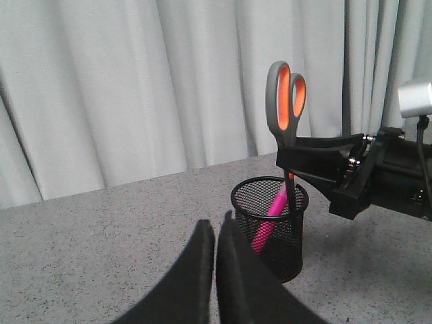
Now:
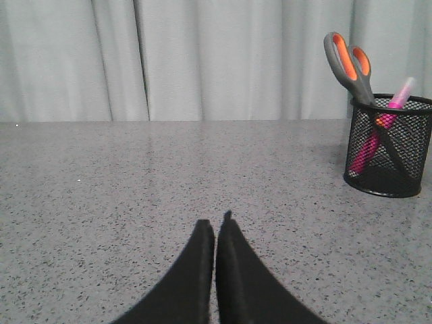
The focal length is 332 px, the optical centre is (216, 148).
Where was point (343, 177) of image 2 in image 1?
hidden
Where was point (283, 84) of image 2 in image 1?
[184, 137]
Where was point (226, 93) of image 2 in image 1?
[126, 154]
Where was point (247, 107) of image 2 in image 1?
[151, 166]
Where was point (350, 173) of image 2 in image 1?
hidden
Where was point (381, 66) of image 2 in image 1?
hidden
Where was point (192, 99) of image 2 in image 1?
[88, 170]
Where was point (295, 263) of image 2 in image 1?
out of view
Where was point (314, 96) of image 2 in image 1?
[216, 144]
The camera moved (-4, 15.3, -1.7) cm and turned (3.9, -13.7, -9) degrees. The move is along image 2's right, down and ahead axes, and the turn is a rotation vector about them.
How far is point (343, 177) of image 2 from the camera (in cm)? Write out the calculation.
In image 1: hidden, so can't triangulate
Depth ~ 40.5 cm
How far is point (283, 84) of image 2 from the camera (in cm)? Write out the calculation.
In image 1: (184, 137)
Lens distortion: small
Corrected for the turn = (184, 137) rotated by (-3.9, 13.7, 9) degrees = (264, 161)
Shift in y = 161 - 84 = 77 px
Pixels from centre = 161 - 148 = 13 px
Depth = (focal length * move down - pixels from centre * move ahead) / shift = (332 * 15.3 - 13 * (-1.7)) / 77 = (5079.6 - (-22.1)) / 77 = 5101.7 / 77 = 66.3 cm
